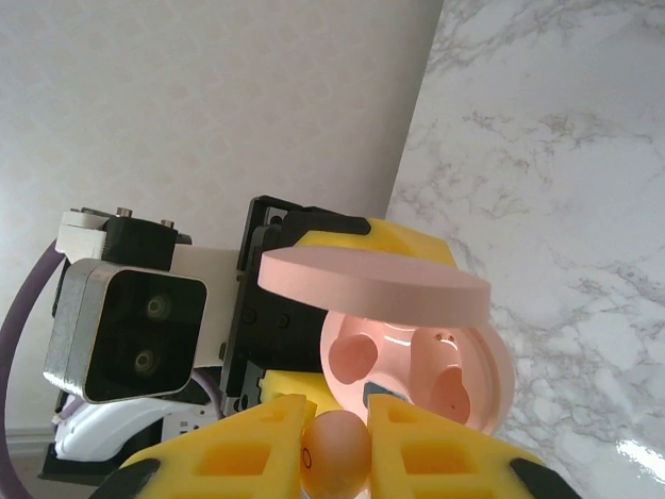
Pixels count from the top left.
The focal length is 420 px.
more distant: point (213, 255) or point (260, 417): Point (213, 255).
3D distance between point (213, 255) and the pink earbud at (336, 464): 0.153 meters.
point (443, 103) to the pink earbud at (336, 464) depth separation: 0.573 meters.
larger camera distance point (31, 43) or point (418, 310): Point (31, 43).
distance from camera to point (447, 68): 0.656 meters.
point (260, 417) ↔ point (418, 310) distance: 0.041 meters.
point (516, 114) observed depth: 0.509 meters.
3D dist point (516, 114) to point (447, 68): 0.194 meters.
